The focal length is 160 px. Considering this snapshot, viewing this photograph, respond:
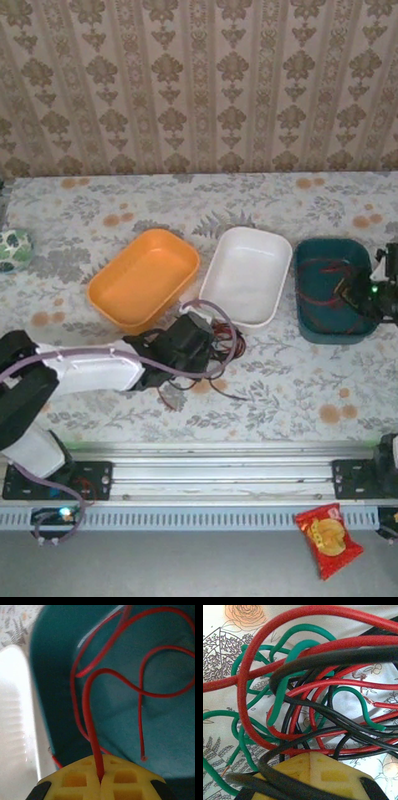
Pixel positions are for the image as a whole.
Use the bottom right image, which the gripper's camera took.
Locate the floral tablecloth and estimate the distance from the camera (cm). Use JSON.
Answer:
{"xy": [204, 645], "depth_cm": 12.2}

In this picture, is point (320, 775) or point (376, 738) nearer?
point (320, 775)

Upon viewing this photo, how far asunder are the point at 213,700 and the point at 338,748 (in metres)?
0.094

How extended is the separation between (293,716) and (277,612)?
8.5 centimetres

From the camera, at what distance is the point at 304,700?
0.090m

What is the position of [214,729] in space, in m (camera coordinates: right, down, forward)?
(-0.060, 0.019, 0.112)

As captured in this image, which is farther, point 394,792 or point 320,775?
point 394,792

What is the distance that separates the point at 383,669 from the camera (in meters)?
0.116

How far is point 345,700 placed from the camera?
11.3cm

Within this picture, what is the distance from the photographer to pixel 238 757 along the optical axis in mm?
109

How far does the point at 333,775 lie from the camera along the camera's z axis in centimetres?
6.7

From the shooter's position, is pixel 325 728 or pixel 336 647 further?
pixel 325 728

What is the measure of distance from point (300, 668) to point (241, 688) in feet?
0.091

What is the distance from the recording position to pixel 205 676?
0.389ft

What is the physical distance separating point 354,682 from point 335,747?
4.6 cm

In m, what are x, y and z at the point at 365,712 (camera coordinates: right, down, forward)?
(0.041, 0.006, 0.100)

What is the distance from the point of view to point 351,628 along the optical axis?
0.389 ft

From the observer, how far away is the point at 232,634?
0.404ft
